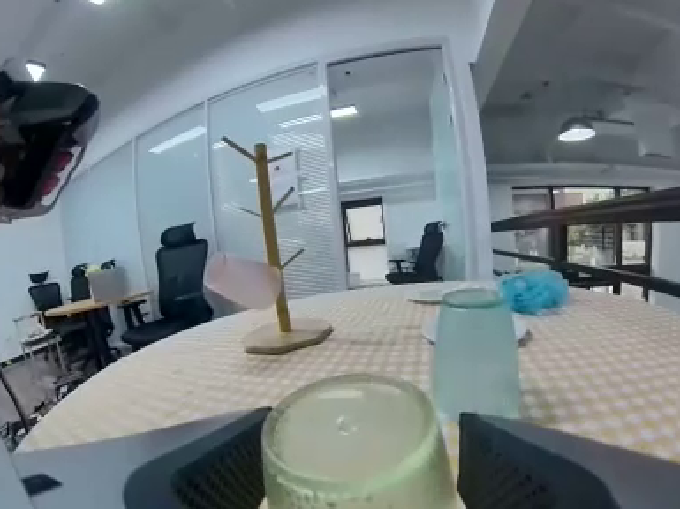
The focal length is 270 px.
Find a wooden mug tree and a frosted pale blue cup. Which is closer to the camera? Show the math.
Wooden mug tree: pixel (288, 336), depth ≈ 42.1 cm
Frosted pale blue cup: pixel (476, 345), depth ≈ 18.4 cm
Depths: 18.4 < 42.1
Answer: frosted pale blue cup
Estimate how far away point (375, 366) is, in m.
0.31
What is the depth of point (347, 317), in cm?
54.9
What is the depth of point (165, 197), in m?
2.14
